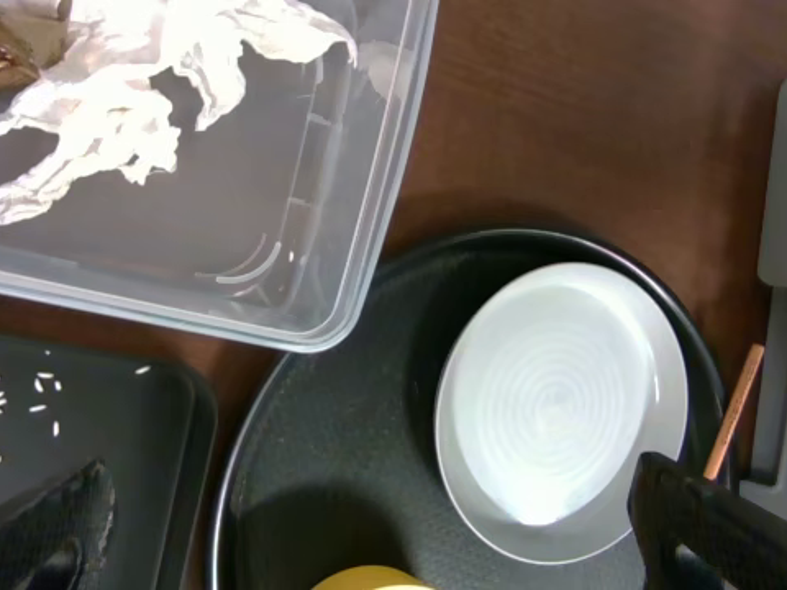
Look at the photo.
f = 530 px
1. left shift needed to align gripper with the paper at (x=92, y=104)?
yes
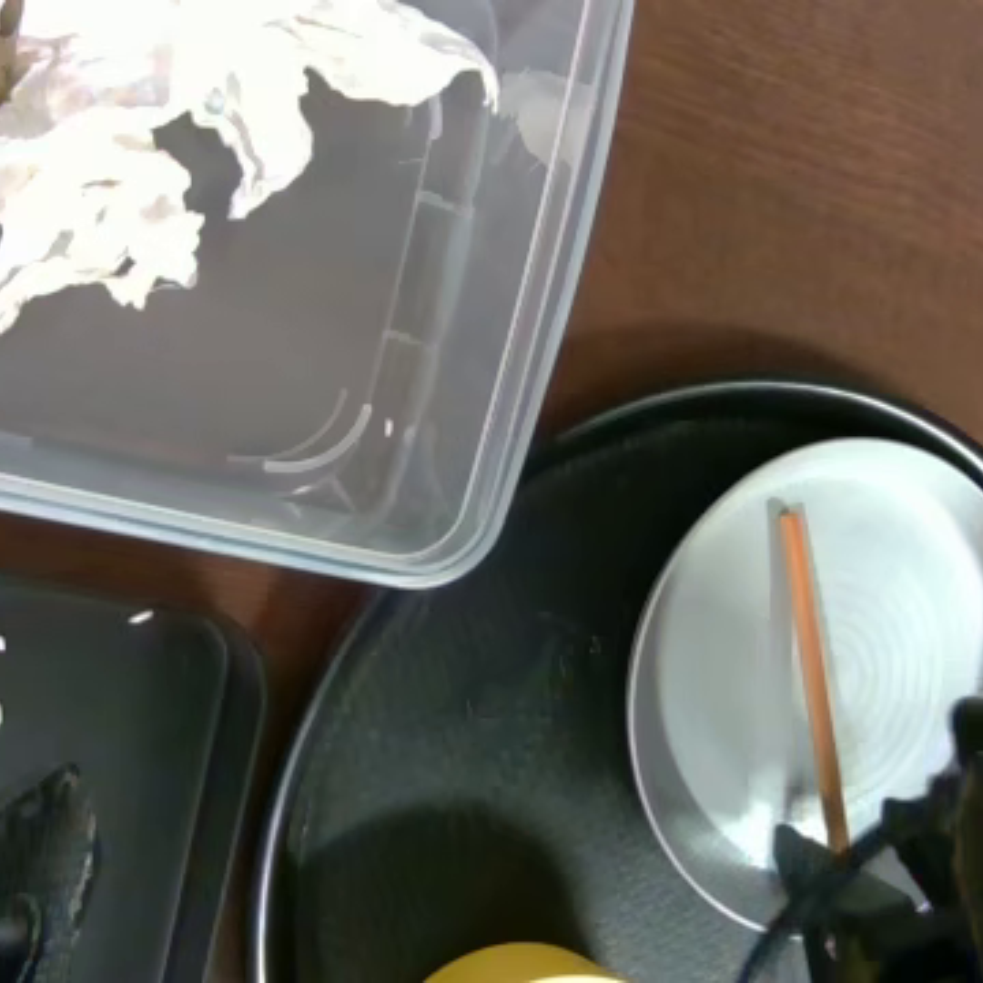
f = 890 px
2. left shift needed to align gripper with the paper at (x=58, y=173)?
yes
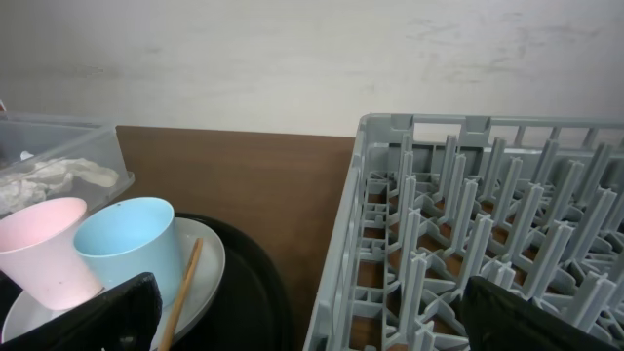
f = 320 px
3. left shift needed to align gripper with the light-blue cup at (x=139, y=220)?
yes
